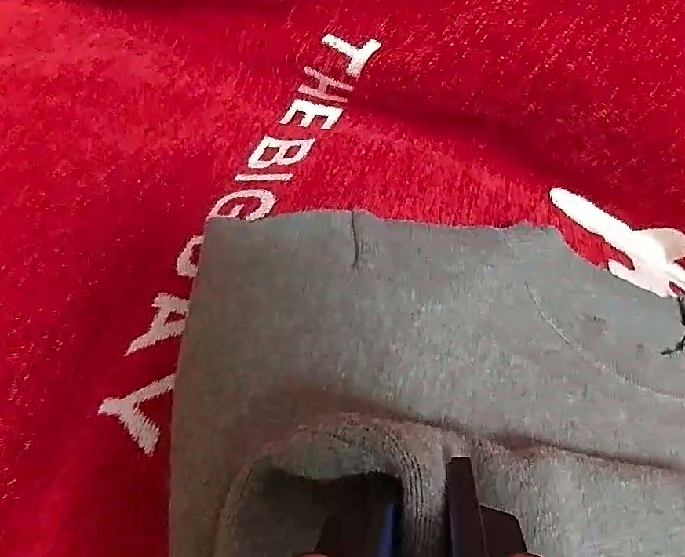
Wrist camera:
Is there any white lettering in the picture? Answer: Yes, there are white letters running down the left side.
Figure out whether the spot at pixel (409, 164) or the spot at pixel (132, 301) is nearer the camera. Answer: The spot at pixel (132, 301).
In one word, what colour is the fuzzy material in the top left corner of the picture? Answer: Red
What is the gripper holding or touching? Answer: The gripper is pinching a fold of soft grey fabric.
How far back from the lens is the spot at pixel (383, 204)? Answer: 0.243m.
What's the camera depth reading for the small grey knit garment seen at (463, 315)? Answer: 0.186m.
